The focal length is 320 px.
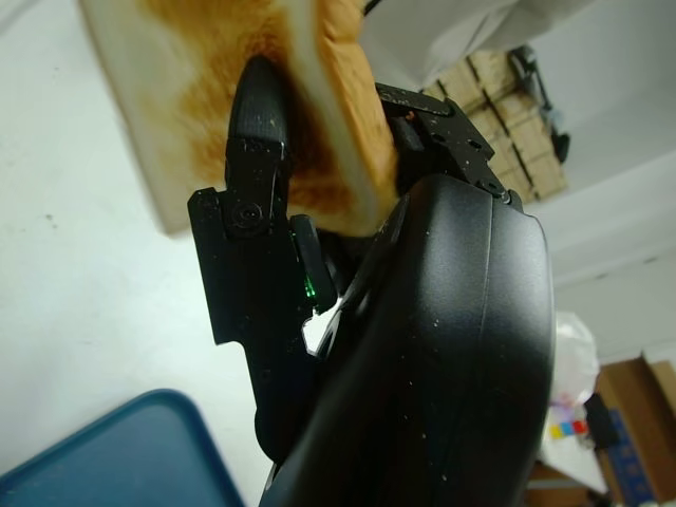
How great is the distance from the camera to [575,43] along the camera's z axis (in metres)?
2.29

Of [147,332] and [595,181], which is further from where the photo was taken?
[595,181]

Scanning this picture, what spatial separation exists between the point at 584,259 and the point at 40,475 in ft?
11.88

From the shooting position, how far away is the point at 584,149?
255.1 cm

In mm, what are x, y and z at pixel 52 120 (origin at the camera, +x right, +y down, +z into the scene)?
(-225, -104, 255)

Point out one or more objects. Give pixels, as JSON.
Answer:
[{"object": "toast", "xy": [200, 116]}]

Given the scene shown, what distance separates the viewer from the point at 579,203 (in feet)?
8.29

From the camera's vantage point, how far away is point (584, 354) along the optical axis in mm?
1182

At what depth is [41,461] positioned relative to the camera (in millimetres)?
168

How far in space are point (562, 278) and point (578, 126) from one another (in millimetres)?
1368

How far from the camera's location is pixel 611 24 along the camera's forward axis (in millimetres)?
2172

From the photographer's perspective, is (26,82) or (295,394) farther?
(26,82)

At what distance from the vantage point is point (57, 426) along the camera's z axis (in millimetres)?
185

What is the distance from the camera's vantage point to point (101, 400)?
0.679 feet

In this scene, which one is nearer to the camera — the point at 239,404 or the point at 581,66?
the point at 239,404

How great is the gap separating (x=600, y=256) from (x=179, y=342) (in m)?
3.55

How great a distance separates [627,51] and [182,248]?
336.2 centimetres

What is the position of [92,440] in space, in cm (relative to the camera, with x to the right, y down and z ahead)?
(-14.3, 11.8, 19.1)
